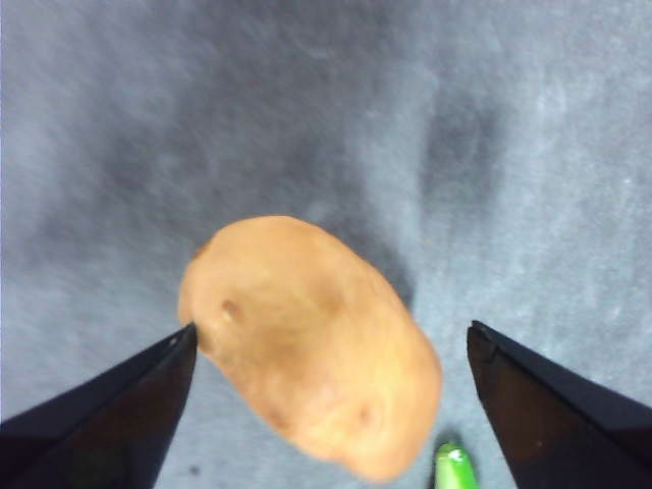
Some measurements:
Estimate how far the skin sits to the left or right of the gripper tips.

Left: 6 mm

